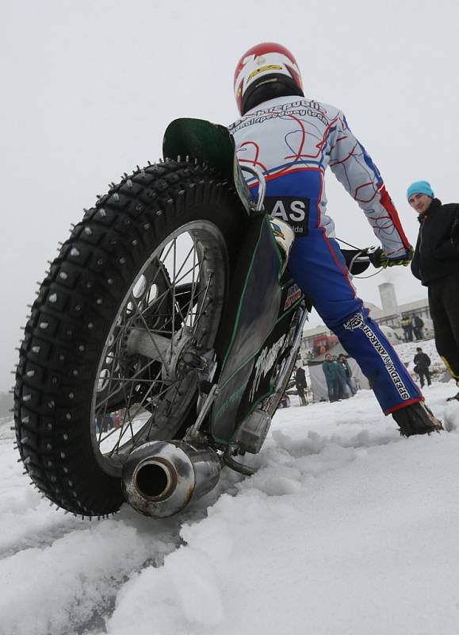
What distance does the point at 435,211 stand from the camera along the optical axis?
9.99 ft

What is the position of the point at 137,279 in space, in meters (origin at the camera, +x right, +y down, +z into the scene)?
(-0.22, -0.09, 1.04)

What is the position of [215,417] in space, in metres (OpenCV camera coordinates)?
(-0.04, 0.29, 1.30)

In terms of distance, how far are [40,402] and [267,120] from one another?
1.57 meters

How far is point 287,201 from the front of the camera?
1760mm

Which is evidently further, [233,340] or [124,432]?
[124,432]

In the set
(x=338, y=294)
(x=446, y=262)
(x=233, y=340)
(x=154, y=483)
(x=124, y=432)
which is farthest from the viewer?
(x=446, y=262)

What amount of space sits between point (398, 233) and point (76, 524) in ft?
6.42

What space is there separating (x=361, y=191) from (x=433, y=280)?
114cm

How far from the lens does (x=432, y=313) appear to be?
315 cm

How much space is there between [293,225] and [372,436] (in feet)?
3.15

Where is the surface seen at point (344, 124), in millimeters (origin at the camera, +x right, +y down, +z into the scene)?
(534, -896, 2041)

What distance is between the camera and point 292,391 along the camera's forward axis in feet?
52.0

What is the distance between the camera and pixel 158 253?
3.78 feet

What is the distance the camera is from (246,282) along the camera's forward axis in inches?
50.8

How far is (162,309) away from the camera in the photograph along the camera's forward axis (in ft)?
5.97

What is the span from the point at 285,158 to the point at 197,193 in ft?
2.45

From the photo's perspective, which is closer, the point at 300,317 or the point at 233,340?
the point at 233,340

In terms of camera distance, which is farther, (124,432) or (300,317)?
(300,317)

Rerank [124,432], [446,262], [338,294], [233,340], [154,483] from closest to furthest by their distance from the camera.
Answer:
[154,483] < [233,340] < [124,432] < [338,294] < [446,262]

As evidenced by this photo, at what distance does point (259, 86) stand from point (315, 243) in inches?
38.5

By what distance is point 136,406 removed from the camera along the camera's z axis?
1.65 metres

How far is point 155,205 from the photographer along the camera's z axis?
107cm
